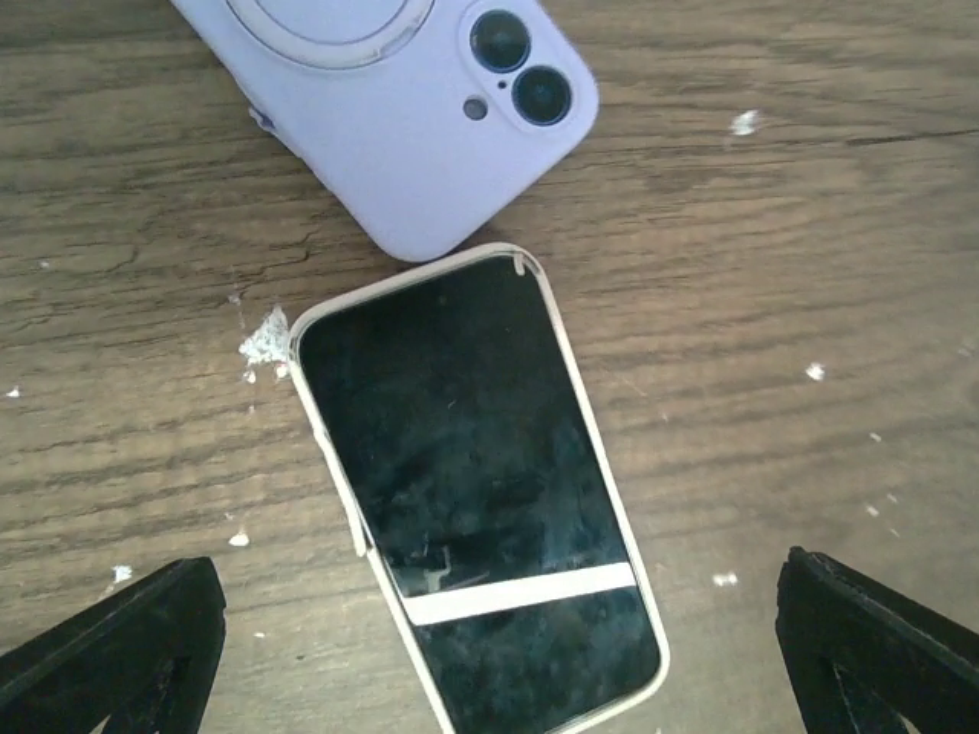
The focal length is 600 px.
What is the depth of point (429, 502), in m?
0.171
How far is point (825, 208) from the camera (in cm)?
19.7
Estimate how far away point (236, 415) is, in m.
0.170
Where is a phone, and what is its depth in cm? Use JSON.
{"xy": [436, 375], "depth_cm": 16.8}
